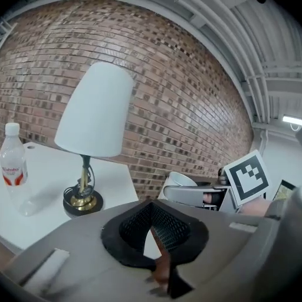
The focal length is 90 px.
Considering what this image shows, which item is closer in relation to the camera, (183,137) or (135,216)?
(135,216)

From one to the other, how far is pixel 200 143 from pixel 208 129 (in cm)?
19.8

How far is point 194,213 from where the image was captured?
75 millimetres

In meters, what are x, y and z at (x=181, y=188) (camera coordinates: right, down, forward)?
(0.058, 0.071, 0.157)

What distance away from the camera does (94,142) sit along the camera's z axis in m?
0.131

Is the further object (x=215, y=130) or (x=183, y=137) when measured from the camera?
(x=215, y=130)

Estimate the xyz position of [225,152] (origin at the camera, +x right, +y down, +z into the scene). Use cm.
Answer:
(124.1, 3.2, 123.4)

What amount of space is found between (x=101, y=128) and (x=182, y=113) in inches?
29.69

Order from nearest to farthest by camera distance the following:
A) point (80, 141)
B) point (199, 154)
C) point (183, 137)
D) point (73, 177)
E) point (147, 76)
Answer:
1. point (80, 141)
2. point (73, 177)
3. point (147, 76)
4. point (183, 137)
5. point (199, 154)

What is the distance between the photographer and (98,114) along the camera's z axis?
0.412 ft

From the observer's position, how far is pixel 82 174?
7.64 inches

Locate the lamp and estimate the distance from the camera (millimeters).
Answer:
[94,113], 121 millimeters

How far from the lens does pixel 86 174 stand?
197 millimetres

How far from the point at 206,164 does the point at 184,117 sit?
741 mm

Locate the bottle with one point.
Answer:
[13,162]

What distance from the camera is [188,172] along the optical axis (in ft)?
3.199

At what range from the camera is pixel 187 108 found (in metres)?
0.734

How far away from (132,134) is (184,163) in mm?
629

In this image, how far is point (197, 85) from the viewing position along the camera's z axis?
707 millimetres
